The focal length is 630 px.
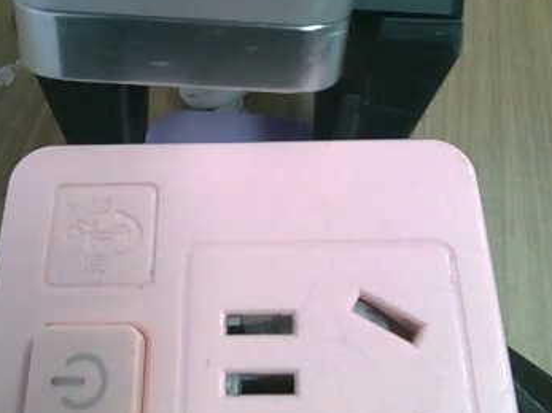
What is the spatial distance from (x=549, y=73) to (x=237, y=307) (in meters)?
0.205

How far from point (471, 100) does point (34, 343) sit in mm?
193

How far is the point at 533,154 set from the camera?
0.220 m

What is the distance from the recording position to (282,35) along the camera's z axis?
0.073 metres

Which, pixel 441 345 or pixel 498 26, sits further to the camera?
pixel 498 26

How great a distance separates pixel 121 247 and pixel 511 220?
165 mm

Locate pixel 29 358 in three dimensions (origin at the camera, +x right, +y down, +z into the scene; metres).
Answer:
(-0.028, 0.017, 0.070)

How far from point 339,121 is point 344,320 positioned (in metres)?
0.077

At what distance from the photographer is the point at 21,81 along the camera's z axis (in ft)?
0.706

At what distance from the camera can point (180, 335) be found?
0.234 ft

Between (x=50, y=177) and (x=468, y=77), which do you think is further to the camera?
(x=468, y=77)

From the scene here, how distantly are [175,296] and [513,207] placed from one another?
165mm

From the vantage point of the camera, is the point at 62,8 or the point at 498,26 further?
the point at 498,26

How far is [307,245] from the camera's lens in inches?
2.97

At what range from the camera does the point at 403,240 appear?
0.075m

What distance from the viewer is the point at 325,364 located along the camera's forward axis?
0.071 metres

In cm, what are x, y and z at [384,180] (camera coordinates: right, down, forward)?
(1.3, -0.3, 7.8)

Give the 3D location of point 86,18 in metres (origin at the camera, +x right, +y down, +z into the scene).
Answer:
(-0.023, -0.022, 0.071)

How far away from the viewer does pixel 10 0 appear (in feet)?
0.756

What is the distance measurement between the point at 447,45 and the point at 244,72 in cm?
6.4

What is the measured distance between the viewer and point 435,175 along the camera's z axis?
7.8cm
